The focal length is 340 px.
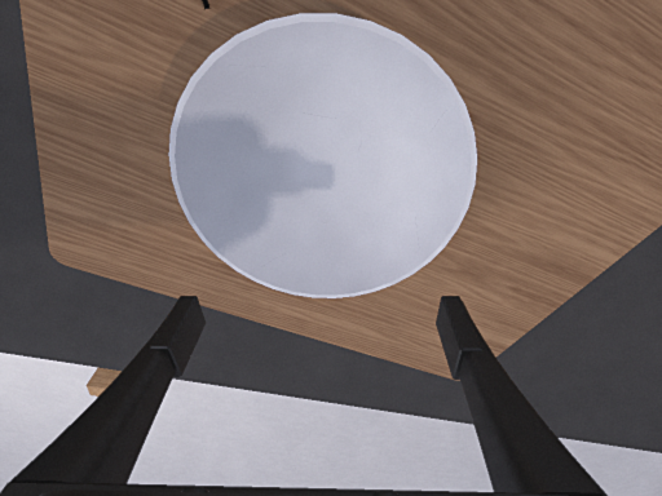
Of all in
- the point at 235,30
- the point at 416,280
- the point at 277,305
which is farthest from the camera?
the point at 277,305

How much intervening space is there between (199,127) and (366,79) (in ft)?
0.309

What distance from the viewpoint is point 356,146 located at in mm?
214

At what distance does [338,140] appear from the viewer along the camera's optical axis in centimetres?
21.2

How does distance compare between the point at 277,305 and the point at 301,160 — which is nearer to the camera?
the point at 301,160

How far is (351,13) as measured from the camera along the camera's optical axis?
0.175 meters

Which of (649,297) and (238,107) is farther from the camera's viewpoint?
(649,297)

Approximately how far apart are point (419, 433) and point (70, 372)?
207.9 cm

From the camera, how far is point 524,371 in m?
0.364

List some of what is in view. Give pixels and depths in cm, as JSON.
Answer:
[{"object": "bowl", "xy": [322, 155], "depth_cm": 21.9}]

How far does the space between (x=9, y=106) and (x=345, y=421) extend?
2226mm

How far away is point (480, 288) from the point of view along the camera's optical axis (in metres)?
0.290

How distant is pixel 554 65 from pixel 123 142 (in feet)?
0.868

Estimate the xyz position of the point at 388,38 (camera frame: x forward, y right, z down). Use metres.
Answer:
(0.145, 0.025, -0.090)

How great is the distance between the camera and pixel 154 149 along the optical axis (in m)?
0.224

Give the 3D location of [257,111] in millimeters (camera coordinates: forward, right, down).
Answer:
(198, -43, -80)

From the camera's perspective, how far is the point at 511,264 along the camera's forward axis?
273 mm

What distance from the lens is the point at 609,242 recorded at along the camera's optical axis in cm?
25.6
